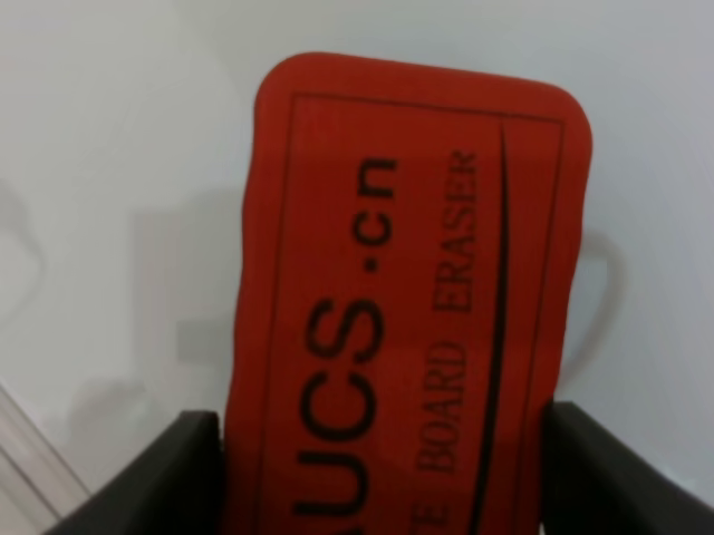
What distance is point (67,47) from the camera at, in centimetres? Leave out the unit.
18
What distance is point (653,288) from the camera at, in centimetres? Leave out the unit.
19
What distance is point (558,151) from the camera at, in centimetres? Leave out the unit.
11
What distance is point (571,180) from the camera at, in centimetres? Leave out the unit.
11
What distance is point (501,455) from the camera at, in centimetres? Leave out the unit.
11
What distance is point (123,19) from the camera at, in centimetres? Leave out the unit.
18
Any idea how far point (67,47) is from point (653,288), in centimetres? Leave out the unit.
17
